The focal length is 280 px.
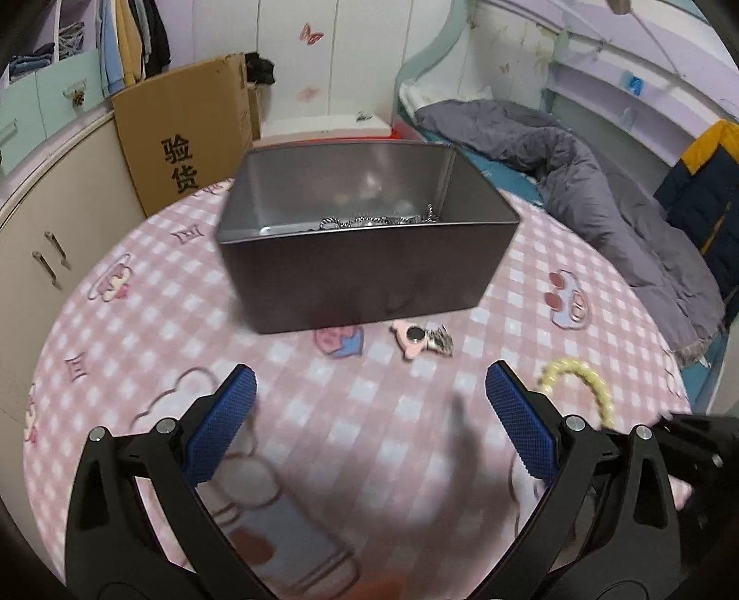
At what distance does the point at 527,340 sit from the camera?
0.520ft

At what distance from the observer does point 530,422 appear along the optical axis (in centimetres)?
7.3

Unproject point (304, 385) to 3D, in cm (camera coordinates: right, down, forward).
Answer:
(-3.4, 5.0, 13.3)

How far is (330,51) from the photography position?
1109 millimetres

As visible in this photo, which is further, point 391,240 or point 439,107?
point 439,107

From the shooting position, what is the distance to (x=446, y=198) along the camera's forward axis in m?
0.202

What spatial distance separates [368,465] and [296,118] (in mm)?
1612

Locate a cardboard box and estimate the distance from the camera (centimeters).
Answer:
(184,134), 67.3 centimeters

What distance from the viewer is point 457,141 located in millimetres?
1087

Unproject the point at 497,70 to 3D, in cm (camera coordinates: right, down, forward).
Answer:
(80.4, -137.4, 131.5)

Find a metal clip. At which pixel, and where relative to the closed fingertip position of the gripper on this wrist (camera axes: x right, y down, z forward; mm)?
(423, 341), offset (28, -4, 19)

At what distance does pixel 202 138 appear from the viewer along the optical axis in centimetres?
71.1

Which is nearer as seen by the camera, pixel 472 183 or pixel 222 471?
pixel 222 471

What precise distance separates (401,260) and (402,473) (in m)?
0.098

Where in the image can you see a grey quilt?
[623,202]

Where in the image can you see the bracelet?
(588,378)

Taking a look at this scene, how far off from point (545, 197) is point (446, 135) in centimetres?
52.5

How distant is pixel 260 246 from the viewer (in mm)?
104

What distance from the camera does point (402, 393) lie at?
0.442ft

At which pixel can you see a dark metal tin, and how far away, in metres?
[366, 257], 0.121 metres

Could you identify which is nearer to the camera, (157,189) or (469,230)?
(469,230)

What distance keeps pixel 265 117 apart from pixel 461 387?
1636 millimetres
